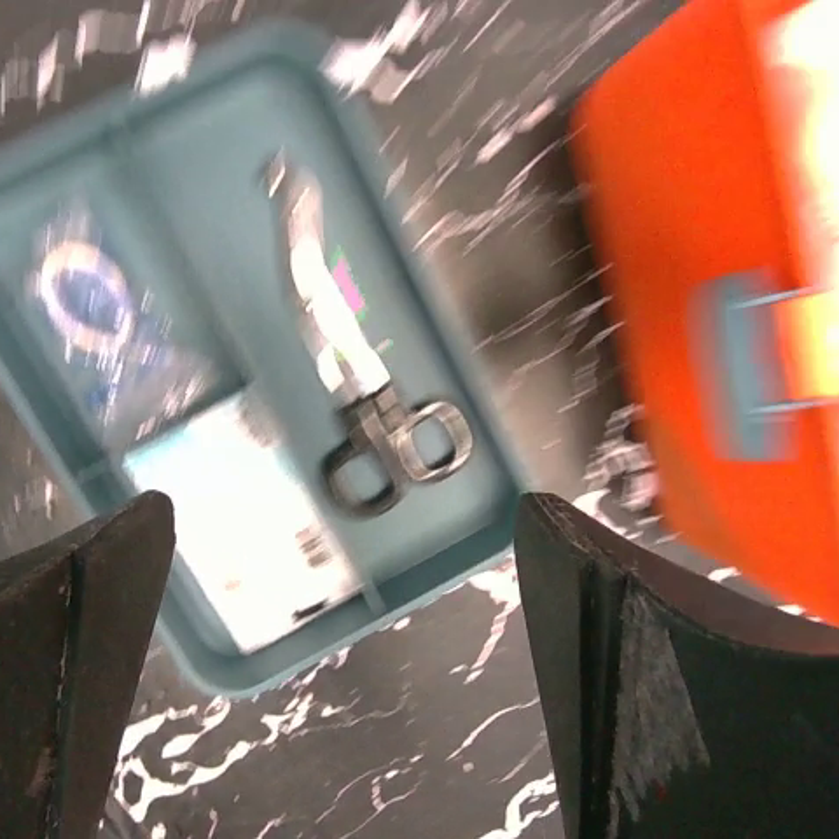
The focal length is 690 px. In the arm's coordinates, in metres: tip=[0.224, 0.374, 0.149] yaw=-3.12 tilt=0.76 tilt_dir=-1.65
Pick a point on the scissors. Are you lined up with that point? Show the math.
Scissors: at (353, 374)
Spot straight below the gripper: (319, 425)
Error right in the image ≈ 0.014 m
Error up in the image ≈ 0.022 m
Image right, in the arm's axes = (cos(yaw), sin(yaw)) = (cos(-3.12), sin(-3.12)) = (-1.000, -0.022)
Image up, in the arm's axes = (-sin(yaw), cos(yaw)) = (0.022, -1.000)
Move = error right * image right + error up * image up = 0.014 * (-1.000, -0.022) + 0.022 * (0.022, -1.000) = (-0.014, -0.022) m
Target = tip + move = (0.224, 0.374) + (-0.014, -0.022) = (0.210, 0.352) m
Distance to move = sqrt((-0.014)^2 + (-0.022)^2) = 0.026 m
Lined up (within 0.02 m)? 0.026 >= 0.02, so no
